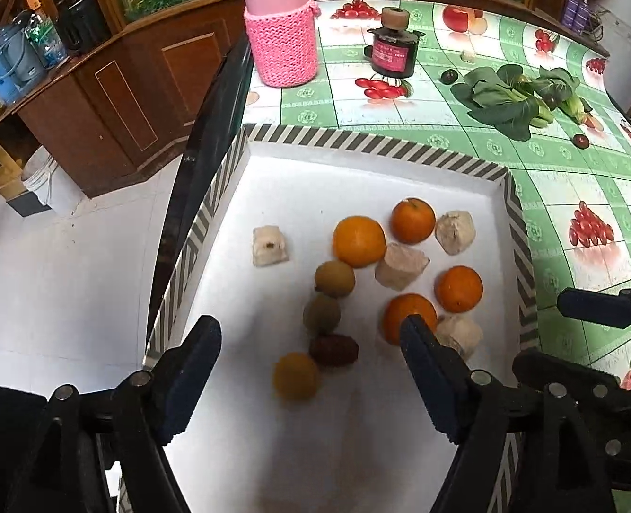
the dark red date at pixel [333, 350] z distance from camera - 160 millimeters
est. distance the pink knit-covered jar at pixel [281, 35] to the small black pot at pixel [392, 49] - 133 millimeters
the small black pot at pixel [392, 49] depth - 272 millimeters
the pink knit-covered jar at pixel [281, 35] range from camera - 238 millimeters
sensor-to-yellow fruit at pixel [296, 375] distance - 147 millimeters
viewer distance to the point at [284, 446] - 147 millimeters
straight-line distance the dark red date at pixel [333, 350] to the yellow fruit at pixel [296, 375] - 26 millimeters
